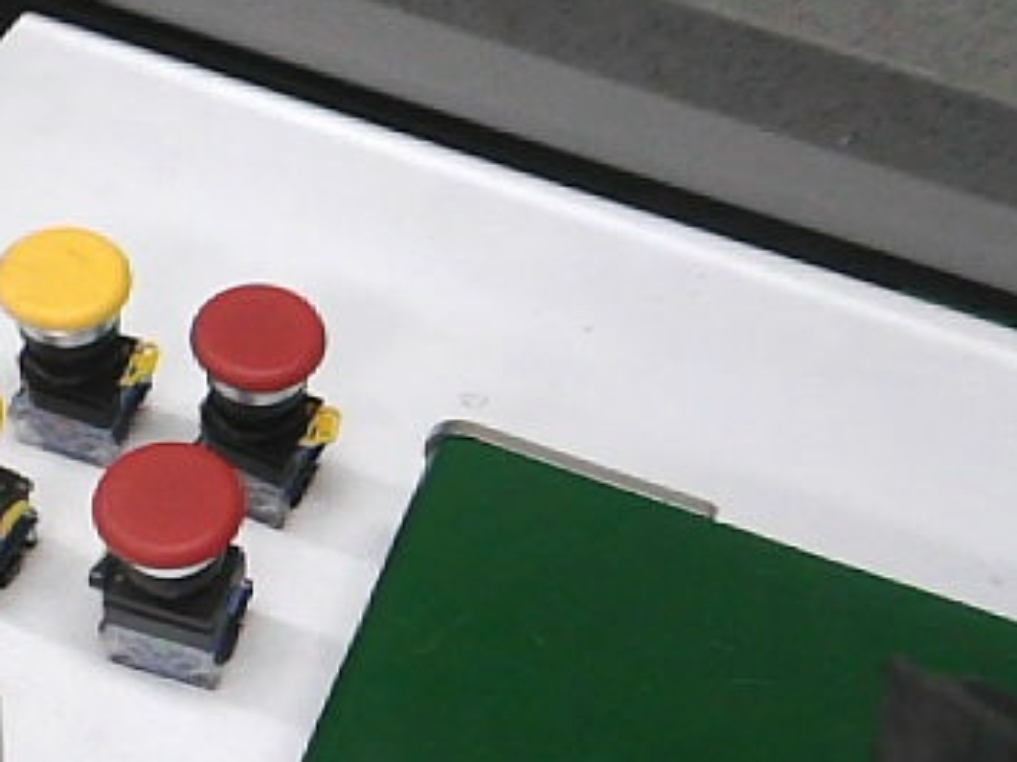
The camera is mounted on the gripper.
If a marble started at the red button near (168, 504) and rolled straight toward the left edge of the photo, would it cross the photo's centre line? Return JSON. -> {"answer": "no"}
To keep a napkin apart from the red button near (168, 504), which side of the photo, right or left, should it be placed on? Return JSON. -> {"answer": "right"}
